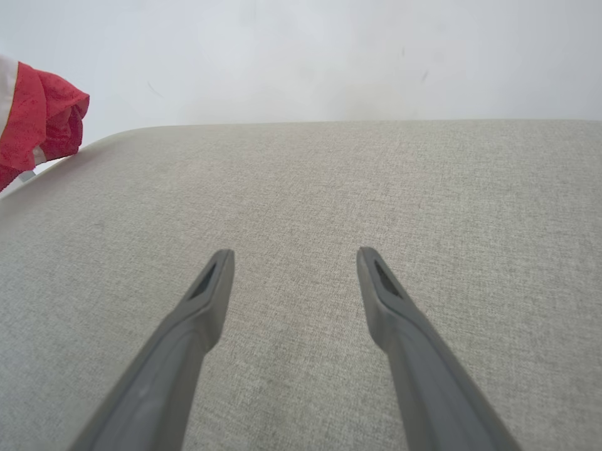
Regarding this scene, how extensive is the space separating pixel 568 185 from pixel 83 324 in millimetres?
328

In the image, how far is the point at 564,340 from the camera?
4.83 inches

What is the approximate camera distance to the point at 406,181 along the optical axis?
9.24 inches

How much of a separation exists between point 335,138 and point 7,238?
1.141 ft

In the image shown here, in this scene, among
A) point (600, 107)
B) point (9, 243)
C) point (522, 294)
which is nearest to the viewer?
point (522, 294)

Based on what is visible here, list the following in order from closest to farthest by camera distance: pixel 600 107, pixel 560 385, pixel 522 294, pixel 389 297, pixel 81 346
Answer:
pixel 389 297, pixel 560 385, pixel 522 294, pixel 81 346, pixel 600 107

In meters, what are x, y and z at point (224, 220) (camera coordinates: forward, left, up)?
(0.240, 0.059, 0.004)

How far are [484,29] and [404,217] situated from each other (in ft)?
1.235

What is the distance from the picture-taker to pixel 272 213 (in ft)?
0.769

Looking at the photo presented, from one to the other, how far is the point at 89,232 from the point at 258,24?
44.8 cm

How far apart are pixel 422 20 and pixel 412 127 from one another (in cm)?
22.6

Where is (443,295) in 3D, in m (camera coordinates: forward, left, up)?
(0.151, -0.072, -0.036)

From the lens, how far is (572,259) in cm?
15.2

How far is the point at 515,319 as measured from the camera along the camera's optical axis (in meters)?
0.134

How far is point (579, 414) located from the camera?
102 mm

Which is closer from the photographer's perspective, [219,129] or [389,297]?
[389,297]

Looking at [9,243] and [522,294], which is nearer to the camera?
[522,294]

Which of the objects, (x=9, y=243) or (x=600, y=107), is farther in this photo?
(x=600, y=107)

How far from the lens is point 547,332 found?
127 mm

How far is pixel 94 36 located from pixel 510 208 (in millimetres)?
875

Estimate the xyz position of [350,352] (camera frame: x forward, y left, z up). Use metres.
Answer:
(0.140, -0.024, -0.060)

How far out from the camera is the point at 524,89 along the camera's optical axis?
434 mm

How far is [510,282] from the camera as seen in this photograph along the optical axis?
0.149 m
